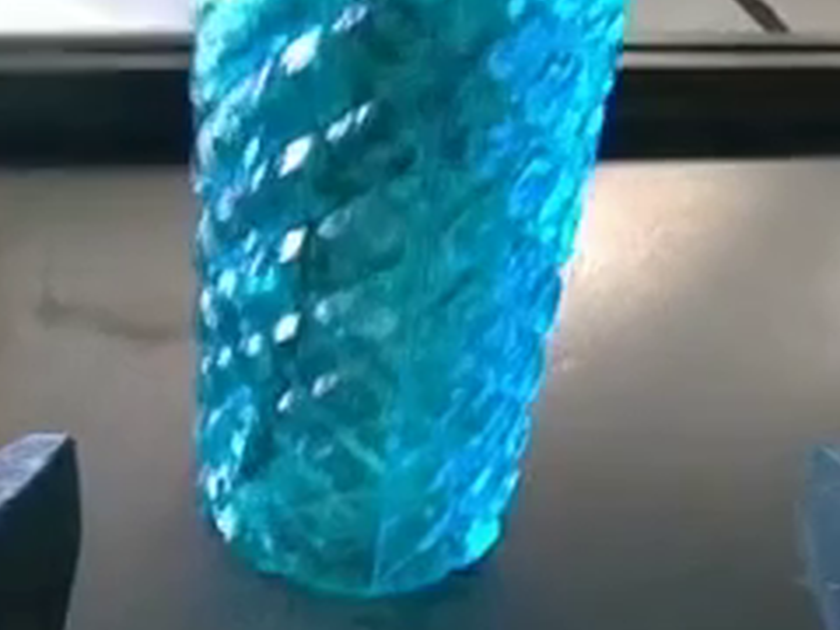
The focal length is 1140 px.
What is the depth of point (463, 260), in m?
0.138
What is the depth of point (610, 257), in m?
0.256
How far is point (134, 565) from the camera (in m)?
0.180
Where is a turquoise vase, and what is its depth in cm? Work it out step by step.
Pixel: (407, 187)
Edges: (194, 129), (600, 129)
Span in pixels = 600 − 194 = 406 px
True span ≈ 5.0 cm
Distance = focal length × true span / span in pixels = 1140 × 5.0 / 406 = 14.0 cm
